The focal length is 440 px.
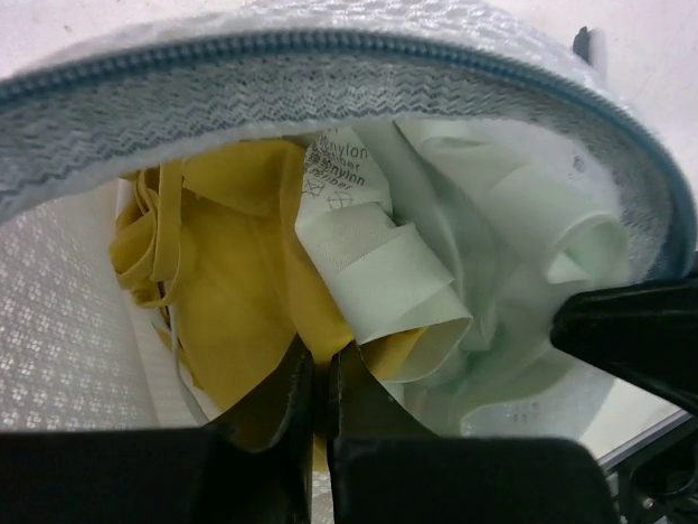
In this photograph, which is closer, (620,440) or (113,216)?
(113,216)

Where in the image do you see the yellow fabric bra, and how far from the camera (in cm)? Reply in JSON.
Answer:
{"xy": [229, 307], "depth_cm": 13.9}

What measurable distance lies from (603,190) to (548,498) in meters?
0.059

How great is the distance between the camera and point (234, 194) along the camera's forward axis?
0.428ft

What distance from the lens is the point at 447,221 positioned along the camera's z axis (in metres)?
0.110

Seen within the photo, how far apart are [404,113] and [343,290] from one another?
0.162ft

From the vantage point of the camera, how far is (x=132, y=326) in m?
0.196

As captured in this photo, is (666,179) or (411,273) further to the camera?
(411,273)

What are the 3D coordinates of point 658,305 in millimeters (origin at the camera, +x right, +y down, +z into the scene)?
(57, 8, 78)

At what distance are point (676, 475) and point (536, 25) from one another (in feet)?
1.256

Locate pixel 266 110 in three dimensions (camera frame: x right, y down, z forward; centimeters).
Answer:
(-1.2, -2.2, 6.3)

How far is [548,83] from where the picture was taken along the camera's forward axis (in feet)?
0.199

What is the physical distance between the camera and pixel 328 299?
4.56 inches

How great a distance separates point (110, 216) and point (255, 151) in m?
0.092

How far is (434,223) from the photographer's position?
112 mm

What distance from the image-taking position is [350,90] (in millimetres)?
62

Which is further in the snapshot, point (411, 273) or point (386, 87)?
point (411, 273)

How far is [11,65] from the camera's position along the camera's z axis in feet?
0.510
